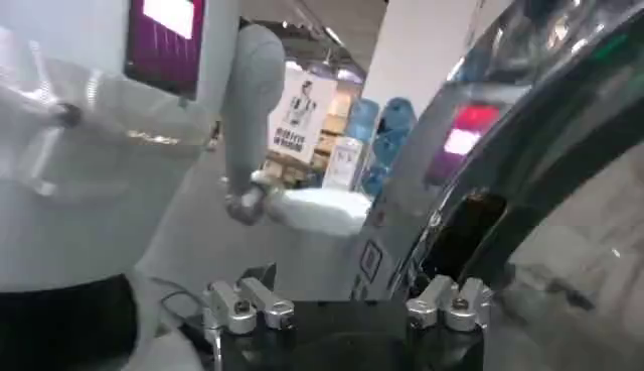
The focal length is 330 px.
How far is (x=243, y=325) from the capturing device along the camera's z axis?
0.12 meters

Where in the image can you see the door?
(524,111)
